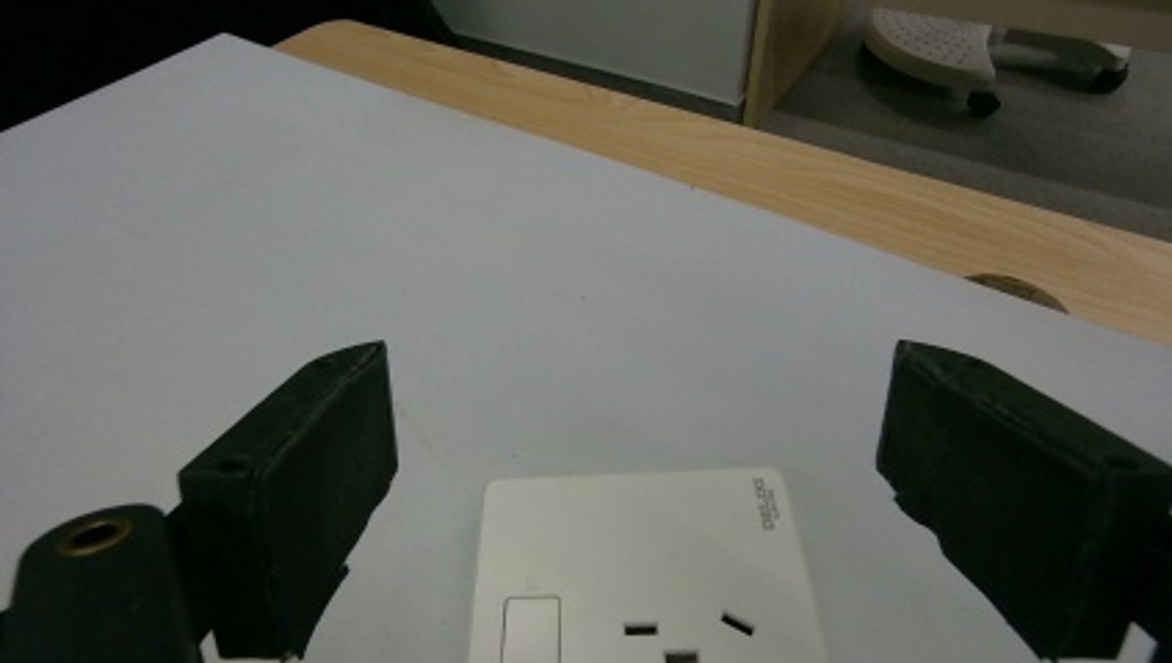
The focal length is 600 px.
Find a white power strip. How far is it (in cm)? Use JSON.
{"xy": [645, 564], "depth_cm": 15.3}
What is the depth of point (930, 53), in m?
1.425
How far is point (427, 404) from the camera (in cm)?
22.0
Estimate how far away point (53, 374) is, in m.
0.242
